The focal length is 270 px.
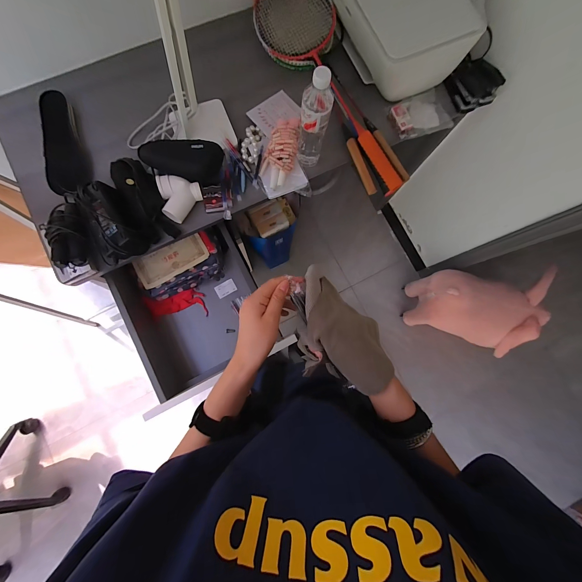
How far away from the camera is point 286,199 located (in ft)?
3.945

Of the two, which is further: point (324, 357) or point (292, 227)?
point (292, 227)

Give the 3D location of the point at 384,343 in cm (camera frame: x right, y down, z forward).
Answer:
(50.9, 28.4, 146.5)

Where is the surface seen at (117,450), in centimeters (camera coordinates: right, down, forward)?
(-81.4, 74.7, 126.7)

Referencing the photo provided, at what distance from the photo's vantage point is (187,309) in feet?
2.744

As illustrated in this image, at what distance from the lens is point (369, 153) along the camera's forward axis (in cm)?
66.7

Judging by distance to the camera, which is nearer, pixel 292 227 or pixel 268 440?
pixel 268 440

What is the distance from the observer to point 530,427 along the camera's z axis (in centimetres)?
149.7

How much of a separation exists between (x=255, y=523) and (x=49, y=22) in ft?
3.593

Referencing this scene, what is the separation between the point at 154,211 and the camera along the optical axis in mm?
605

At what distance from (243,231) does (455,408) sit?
1448 millimetres

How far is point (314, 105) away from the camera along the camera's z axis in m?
0.524

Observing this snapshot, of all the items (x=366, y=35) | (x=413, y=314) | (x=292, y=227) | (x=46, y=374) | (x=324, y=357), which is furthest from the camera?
(x=46, y=374)

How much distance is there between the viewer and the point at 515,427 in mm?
1493

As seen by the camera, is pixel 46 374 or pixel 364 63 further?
pixel 46 374

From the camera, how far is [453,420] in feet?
4.863

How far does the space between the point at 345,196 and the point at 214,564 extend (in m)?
1.514

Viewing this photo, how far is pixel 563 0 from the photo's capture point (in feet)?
2.063

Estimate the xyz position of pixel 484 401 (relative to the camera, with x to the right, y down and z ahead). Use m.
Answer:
(1.035, 0.590, 1.446)

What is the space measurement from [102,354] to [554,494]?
100.03 inches

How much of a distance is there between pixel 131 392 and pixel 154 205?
1059mm

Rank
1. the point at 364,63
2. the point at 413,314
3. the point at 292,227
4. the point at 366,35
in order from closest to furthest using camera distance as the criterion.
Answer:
the point at 366,35, the point at 364,63, the point at 292,227, the point at 413,314

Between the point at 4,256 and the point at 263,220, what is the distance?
98.9cm
